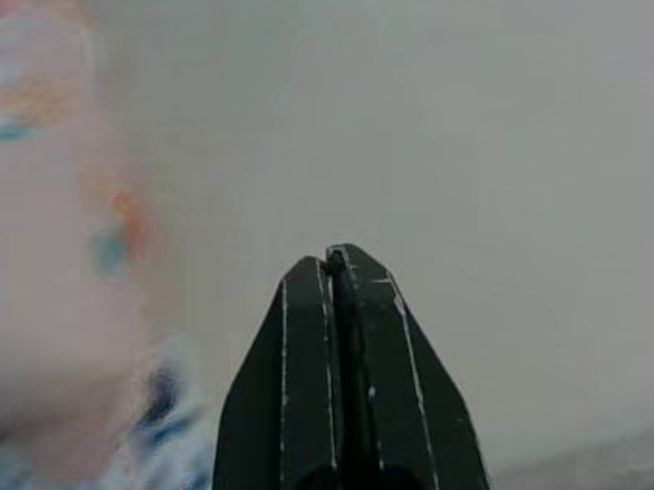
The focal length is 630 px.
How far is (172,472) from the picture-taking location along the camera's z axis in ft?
1.29

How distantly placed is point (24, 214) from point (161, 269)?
116mm

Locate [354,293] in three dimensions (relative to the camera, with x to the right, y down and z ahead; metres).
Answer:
(0.003, 0.007, 0.086)

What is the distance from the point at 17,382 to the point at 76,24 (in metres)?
0.36

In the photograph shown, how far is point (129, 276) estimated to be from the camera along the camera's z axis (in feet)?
1.30

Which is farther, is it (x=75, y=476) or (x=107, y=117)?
(x=107, y=117)

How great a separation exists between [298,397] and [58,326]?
0.31m

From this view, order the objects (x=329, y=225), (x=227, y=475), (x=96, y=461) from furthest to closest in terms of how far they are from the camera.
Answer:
(x=329, y=225), (x=96, y=461), (x=227, y=475)

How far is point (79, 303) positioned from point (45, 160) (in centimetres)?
11.8

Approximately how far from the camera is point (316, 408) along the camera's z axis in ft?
0.24

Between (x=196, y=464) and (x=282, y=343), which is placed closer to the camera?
(x=282, y=343)

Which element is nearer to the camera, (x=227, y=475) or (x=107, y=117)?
(x=227, y=475)

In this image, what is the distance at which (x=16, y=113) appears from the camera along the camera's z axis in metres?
0.43

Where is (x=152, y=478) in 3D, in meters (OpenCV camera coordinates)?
(-0.107, 0.143, 0.392)

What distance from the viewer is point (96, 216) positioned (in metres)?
0.41

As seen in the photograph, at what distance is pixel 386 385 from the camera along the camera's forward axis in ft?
0.24

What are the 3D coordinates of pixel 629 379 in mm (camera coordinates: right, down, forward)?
(200, 89, 442)

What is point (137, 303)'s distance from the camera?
0.39 metres

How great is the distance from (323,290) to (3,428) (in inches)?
12.66

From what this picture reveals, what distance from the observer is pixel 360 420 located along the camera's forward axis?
0.07 meters

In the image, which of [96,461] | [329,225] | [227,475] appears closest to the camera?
[227,475]

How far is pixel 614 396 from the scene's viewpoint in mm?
435
